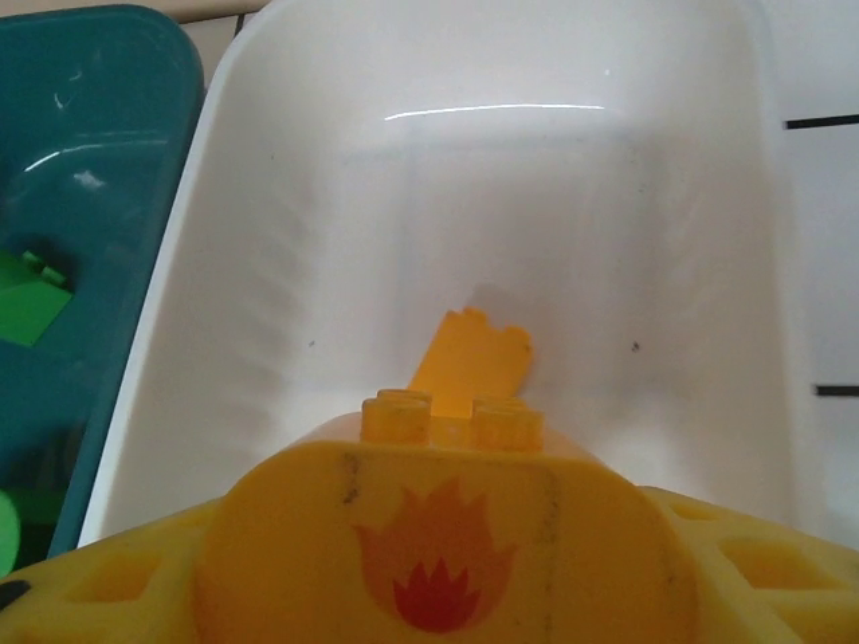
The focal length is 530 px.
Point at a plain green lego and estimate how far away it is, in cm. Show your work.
Location: (34, 298)
Opposite edges: (36, 255), (36, 342)
Size in the image = 342 - 255 = 87 px
True size: about 3.9 cm
Depth = focal length * true size / size in the image = 530 * 3.9 / 87 = 23.8 cm
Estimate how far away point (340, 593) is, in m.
0.061
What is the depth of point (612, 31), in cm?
18.5
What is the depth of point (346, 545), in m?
0.061
